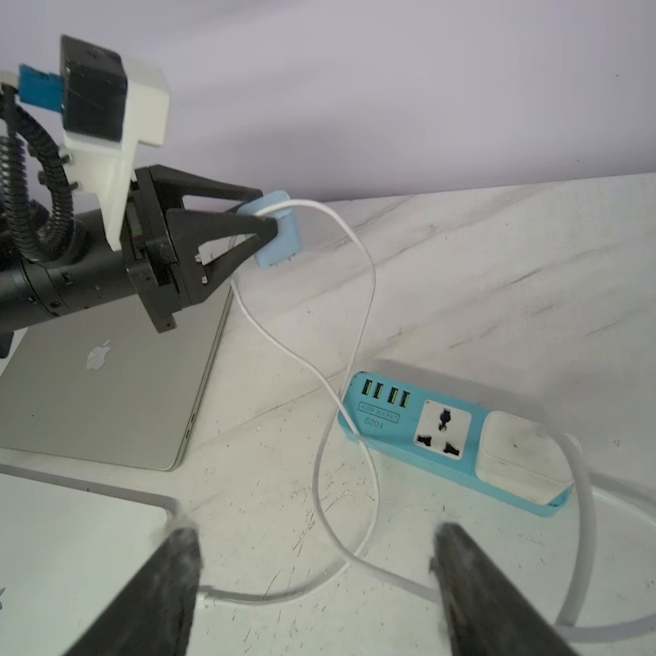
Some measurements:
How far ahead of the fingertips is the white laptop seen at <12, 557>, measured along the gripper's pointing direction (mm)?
Approximately 167 mm.
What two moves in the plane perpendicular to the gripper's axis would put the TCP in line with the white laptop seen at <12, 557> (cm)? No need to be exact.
29 cm to the left, then 25 cm down.
